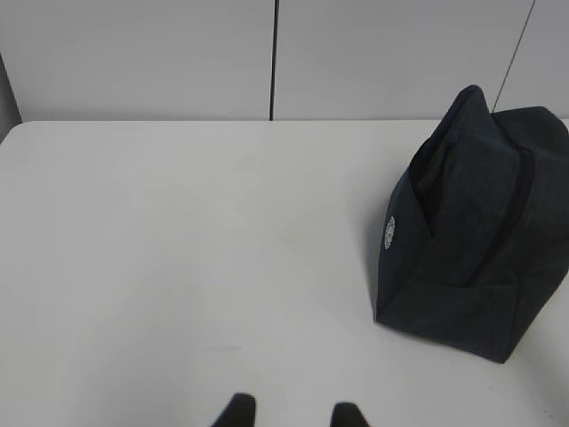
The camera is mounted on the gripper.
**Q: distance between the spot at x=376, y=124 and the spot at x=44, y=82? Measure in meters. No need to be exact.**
They're about 0.49 m apart.

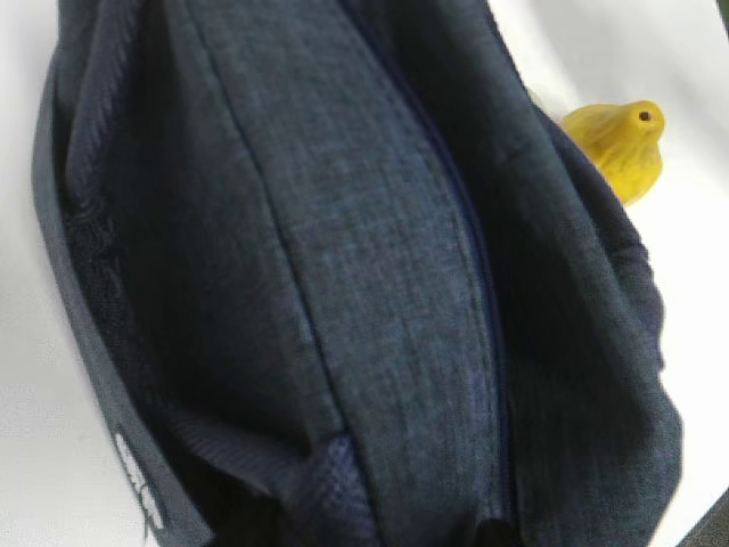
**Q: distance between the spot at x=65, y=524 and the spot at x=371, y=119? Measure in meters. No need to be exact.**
They're about 0.21 m apart.

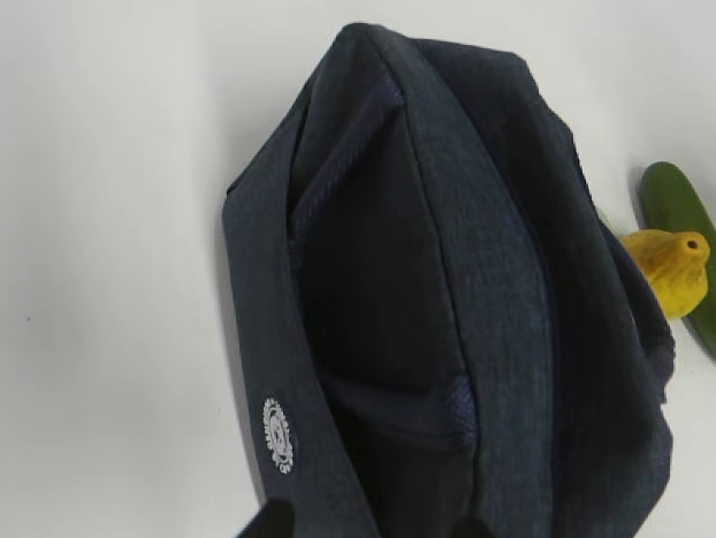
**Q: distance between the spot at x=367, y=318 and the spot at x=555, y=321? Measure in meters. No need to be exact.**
They're about 0.07 m apart.

